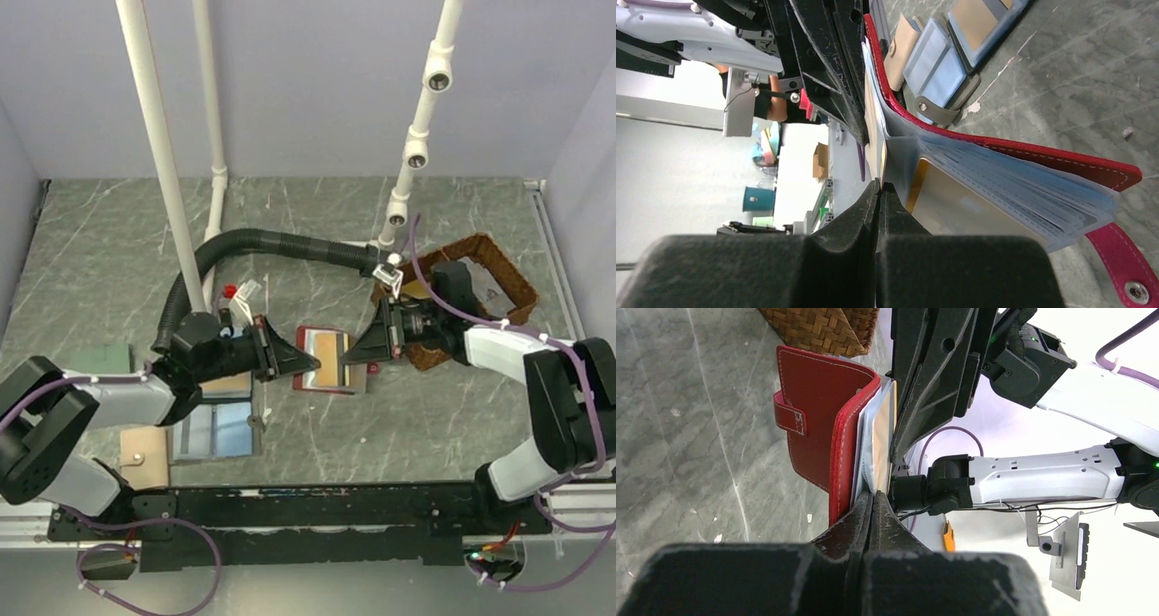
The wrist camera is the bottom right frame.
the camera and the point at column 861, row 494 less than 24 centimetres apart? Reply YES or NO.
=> YES
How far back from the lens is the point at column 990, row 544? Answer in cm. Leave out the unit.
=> 98.8
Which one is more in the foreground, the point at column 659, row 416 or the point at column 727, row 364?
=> point at column 659, row 416
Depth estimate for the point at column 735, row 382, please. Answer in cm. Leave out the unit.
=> 23.5
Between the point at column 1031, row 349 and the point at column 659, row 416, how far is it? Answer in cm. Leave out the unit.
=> 30.1
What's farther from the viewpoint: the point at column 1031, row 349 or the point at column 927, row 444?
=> point at column 927, row 444
